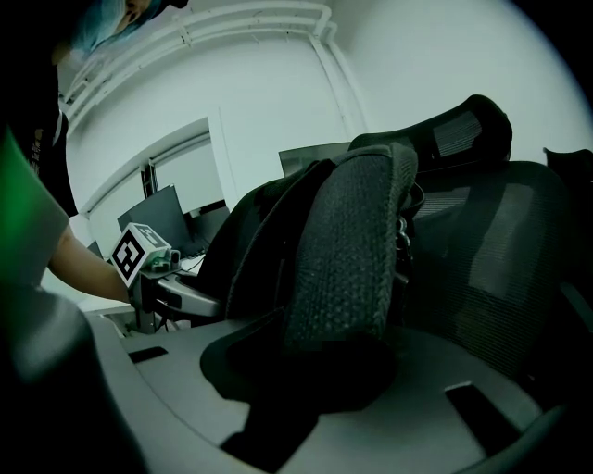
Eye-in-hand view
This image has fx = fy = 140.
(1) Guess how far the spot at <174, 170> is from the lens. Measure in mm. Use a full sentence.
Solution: From where the picture was taken, the spot at <174, 170> is about 1027 mm away.
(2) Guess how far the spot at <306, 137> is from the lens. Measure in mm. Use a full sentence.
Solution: From where the picture was taken, the spot at <306, 137> is about 1043 mm away.
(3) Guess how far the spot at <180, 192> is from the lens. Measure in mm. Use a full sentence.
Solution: From where the picture was taken, the spot at <180, 192> is about 1077 mm away.
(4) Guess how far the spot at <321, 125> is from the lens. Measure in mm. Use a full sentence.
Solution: From where the picture was taken, the spot at <321, 125> is about 1045 mm away.
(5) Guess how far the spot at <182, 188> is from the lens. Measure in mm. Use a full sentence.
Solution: From where the picture was taken, the spot at <182, 188> is about 1077 mm away.
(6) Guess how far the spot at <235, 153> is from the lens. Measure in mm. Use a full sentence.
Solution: From where the picture was taken, the spot at <235, 153> is about 972 mm away.
